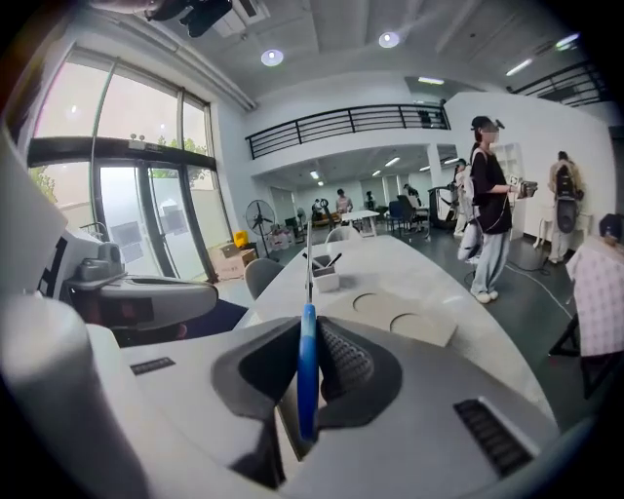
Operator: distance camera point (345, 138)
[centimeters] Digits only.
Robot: 308.8
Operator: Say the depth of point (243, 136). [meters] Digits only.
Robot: 3.373
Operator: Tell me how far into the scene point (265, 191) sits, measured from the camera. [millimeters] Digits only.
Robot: 4539
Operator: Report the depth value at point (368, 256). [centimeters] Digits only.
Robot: 66.8
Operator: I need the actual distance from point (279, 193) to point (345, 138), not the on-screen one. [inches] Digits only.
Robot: 129.9
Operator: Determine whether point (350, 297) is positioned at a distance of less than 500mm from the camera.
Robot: Yes
